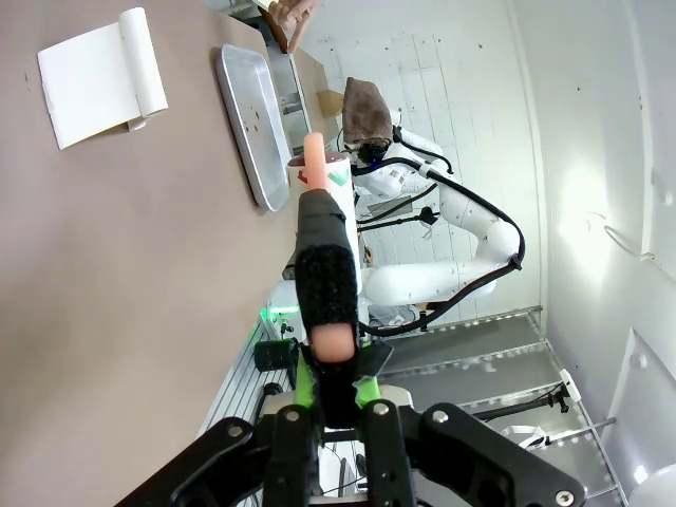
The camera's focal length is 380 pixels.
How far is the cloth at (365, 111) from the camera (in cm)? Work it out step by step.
Real size ≈ 10.7 cm
Edges: (343, 109), (389, 114)
Size in pixels = √((389 - 343)² + (114 - 109)²) = 46 px
Depth = focal length · real size / size in pixels = 380 · 10.7 / 46 = 88.4 cm
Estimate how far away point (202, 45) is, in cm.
57.5
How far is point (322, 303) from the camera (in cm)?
12.0
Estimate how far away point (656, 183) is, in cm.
188.5
